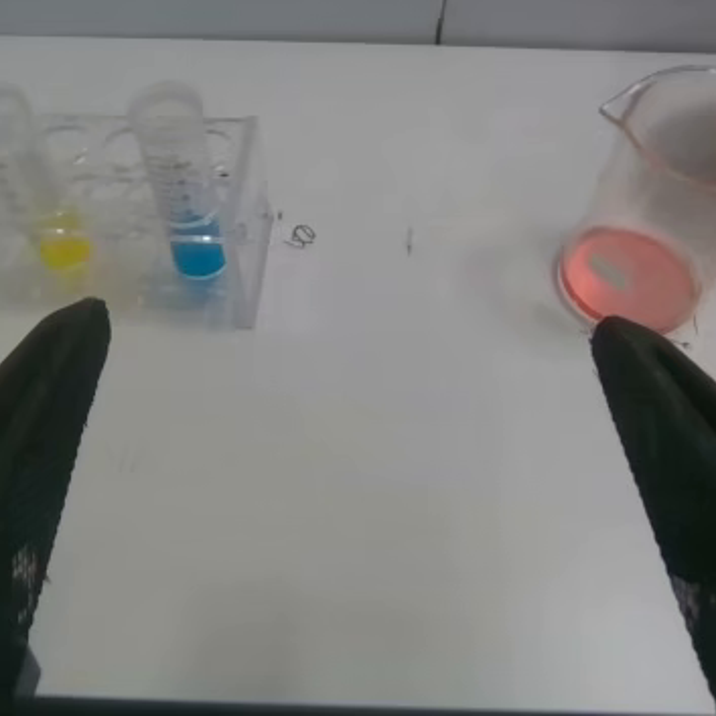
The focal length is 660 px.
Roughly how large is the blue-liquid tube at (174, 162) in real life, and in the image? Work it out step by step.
True size ≈ 9.6 cm
Edge pixels: (159, 84), (198, 279)
Size in the image = sqrt((198 - 159)^2 + (279 - 84)^2) = 199 px
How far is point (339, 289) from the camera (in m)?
0.367
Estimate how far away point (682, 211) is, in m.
0.278
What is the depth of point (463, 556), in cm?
28.6
